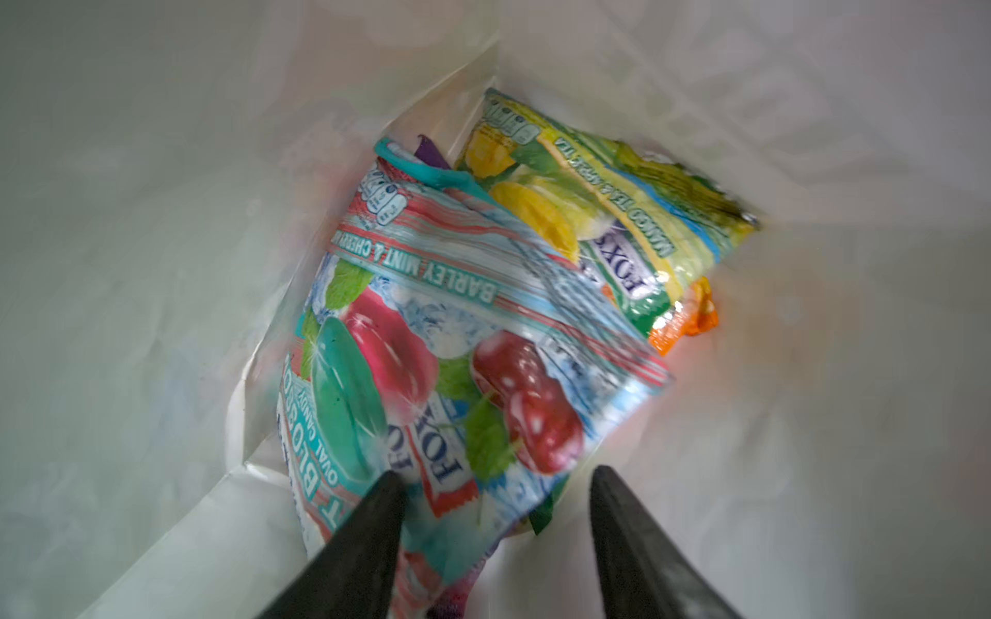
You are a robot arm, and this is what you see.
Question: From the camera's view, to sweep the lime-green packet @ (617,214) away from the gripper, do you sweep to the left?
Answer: no

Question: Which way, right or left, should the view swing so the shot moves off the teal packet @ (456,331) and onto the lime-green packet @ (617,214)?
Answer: right

